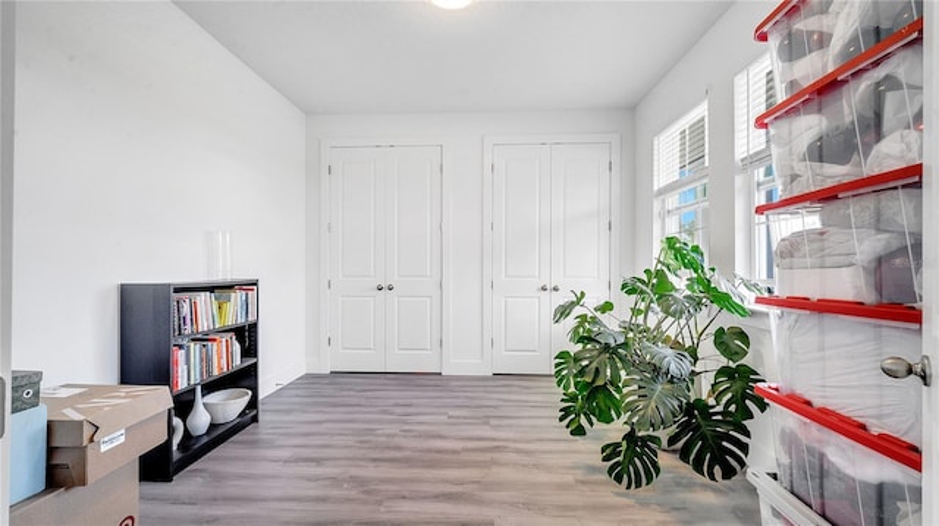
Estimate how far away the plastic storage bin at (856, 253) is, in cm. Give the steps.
Opposite edges: (773, 247), (921, 247)
Physical size ~ 35.8 cm
Size in the image = 921 - 773 = 148 px
Focal length ~ 420 px
Depth = focal length * physical size / size in the image = 420 * 35.8 / 148 = 101.6 cm
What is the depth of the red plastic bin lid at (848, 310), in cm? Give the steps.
Opposite edges: (756, 297), (922, 316)
Physical size ~ 39.2 cm
Size in the image = sqrt((922 - 756)**2 + (316 - 297)**2) = 167 px
Depth = focal length * physical size / size in the image = 420 * 39.2 / 167 = 98.6 cm
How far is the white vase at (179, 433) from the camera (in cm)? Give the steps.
Opposite edges: (174, 414), (174, 452)
Physical size ~ 20.1 cm
Size in the image = 452 - 414 = 38 px
Depth = focal length * physical size / size in the image = 420 * 20.1 / 38 = 222.2 cm
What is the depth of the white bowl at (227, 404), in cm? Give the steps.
Opposite edges: (202, 398), (251, 398)
Physical size ~ 30.6 cm
Size in the image = 251 - 202 = 49 px
Depth = focal length * physical size / size in the image = 420 * 30.6 / 49 = 262.3 cm
